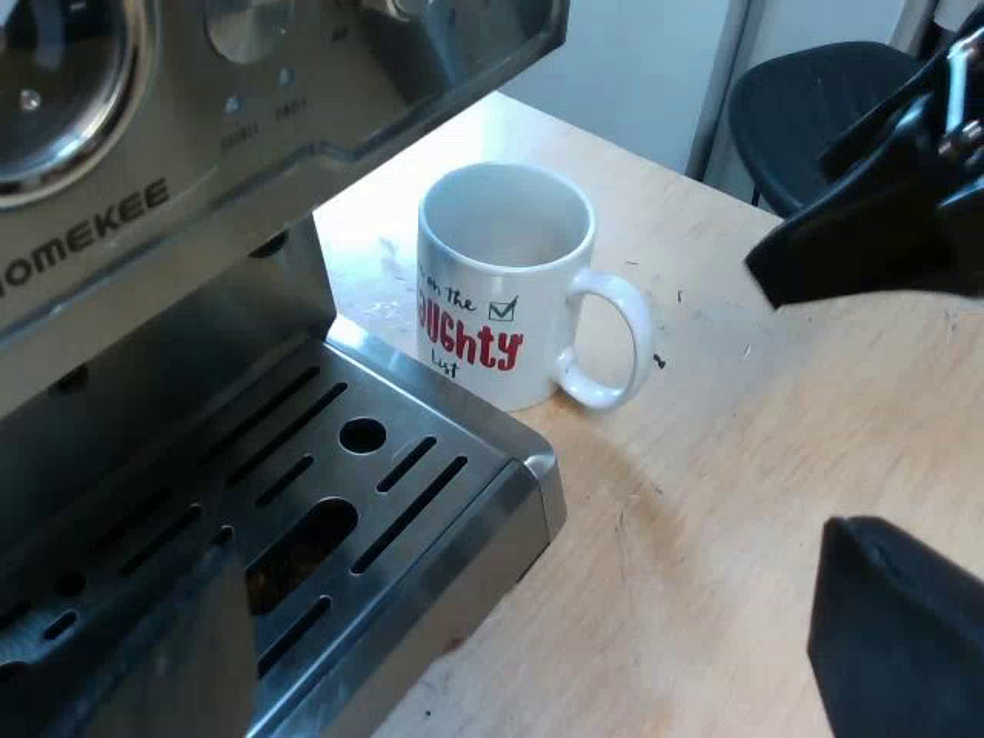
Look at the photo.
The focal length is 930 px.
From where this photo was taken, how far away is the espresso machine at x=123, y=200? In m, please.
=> ~0.152 meters
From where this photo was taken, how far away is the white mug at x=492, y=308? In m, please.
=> ~0.405 meters
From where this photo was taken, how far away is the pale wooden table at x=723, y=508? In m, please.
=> ~0.434 meters
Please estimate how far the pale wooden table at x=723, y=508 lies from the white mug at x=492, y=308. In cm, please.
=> ~14.3 centimeters
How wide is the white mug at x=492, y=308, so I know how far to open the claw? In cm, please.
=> ~9.8 centimeters
